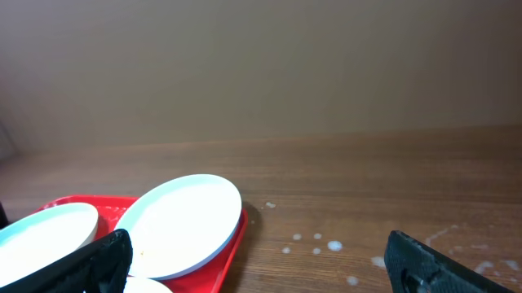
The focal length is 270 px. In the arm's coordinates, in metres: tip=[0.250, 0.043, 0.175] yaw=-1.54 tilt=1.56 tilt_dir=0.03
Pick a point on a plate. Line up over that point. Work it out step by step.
Plate: at (180, 220)
Where the gripper would land: below the image
Error right in the image: about -0.149 m
Error up in the image: about 0.242 m
Image right, in the arm's axes = (cos(yaw), sin(yaw)) = (cos(-1.54), sin(-1.54)) = (0.031, -1.000)
Image up, in the arm's axes = (-sin(yaw), cos(yaw)) = (1.000, 0.031)
Move = error right * image right + error up * image up = -0.149 * (0.031, -1.000) + 0.242 * (1.000, 0.031) = (0.237, 0.157) m
Target = tip + move = (0.250, 0.043) + (0.237, 0.157) = (0.487, 0.200) m
Distance to move = sqrt(0.237^2 + 0.157^2) = 0.284 m
Already lined up (within 0.02 m)? 0.284 >= 0.02, so no
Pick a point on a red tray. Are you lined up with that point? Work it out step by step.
Red tray: at (204, 280)
Where the gripper would land: below the image
Error right in the image: about -0.092 m
Error up in the image: about 0.136 m
Image right, in the arm's axes = (cos(yaw), sin(yaw)) = (cos(-1.54), sin(-1.54)) = (0.031, -1.000)
Image up, in the arm's axes = (-sin(yaw), cos(yaw)) = (1.000, 0.031)
Move = error right * image right + error up * image up = -0.092 * (0.031, -1.000) + 0.136 * (1.000, 0.031) = (0.133, 0.096) m
Target = tip + move = (0.250, 0.043) + (0.133, 0.096) = (0.383, 0.139) m
Distance to move = sqrt(0.133^2 + 0.096^2) = 0.164 m
Lined up (within 0.02 m)? 0.164 >= 0.02, so no
